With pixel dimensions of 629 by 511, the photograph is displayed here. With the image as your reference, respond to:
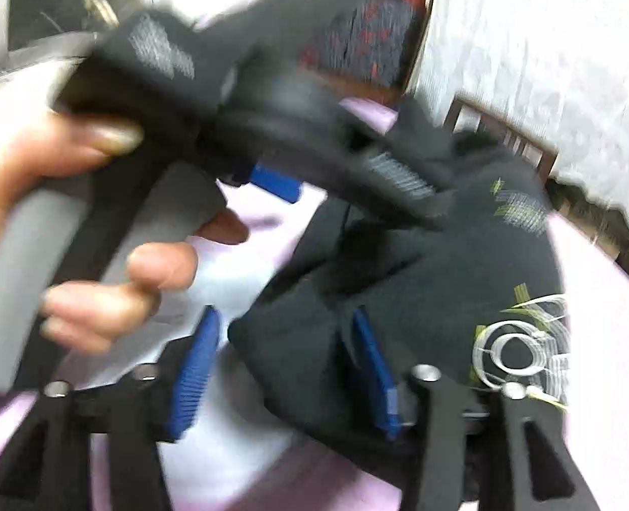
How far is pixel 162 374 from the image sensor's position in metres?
0.07

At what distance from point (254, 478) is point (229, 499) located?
0.02 meters

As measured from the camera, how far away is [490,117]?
0.68 m

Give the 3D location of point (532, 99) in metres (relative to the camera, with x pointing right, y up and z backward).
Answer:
(0.709, 0.471, -0.704)

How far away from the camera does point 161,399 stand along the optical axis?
0.220 feet

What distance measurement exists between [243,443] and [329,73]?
140.9 centimetres

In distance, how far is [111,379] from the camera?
0.445 feet

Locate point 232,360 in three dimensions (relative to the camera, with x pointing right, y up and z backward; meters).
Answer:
(-0.046, -0.061, -0.167)

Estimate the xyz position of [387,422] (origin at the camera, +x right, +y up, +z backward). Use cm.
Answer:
(1.9, -4.2, -6.9)

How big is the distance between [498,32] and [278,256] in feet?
3.30

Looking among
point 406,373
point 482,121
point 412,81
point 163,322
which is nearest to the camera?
point 406,373

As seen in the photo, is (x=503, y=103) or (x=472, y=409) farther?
(x=503, y=103)

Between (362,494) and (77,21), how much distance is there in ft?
4.24

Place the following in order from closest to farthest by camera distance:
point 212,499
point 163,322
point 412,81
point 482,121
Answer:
1. point 212,499
2. point 163,322
3. point 482,121
4. point 412,81

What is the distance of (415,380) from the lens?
0.08 metres

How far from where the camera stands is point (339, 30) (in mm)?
1087

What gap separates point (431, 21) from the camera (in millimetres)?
749

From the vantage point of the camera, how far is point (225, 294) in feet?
0.66

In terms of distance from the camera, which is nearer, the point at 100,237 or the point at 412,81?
the point at 100,237

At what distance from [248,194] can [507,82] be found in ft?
3.08

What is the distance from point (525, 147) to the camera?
0.67 metres

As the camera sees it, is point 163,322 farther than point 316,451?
Yes
